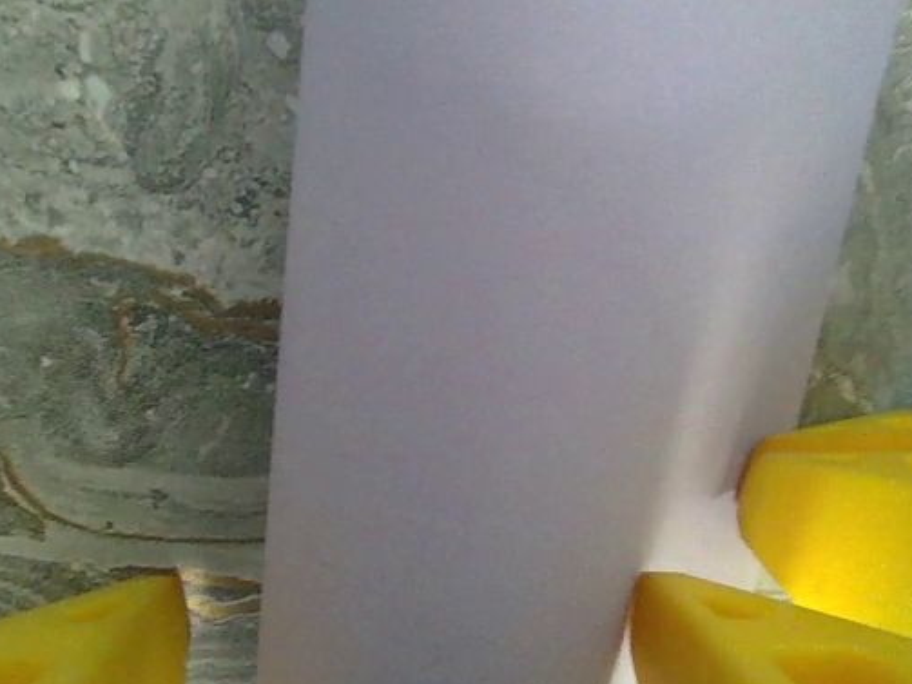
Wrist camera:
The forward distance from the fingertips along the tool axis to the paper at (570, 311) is 0.9 centimeters.
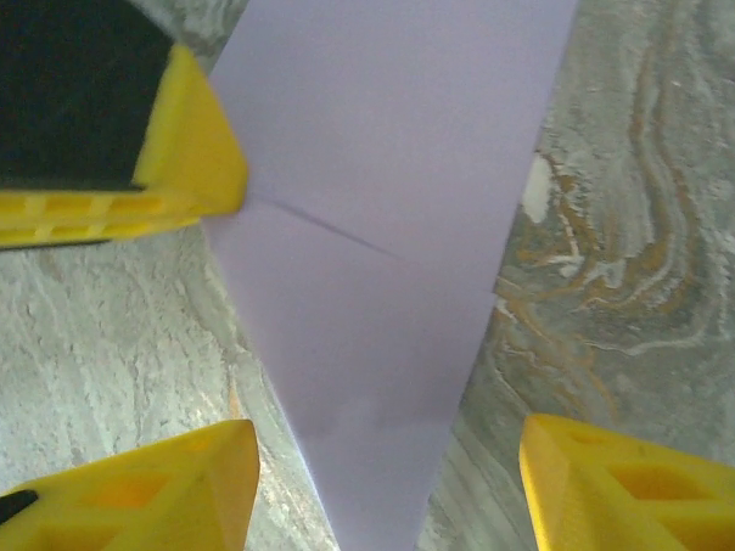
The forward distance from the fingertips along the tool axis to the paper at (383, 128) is 8.9 centimeters.
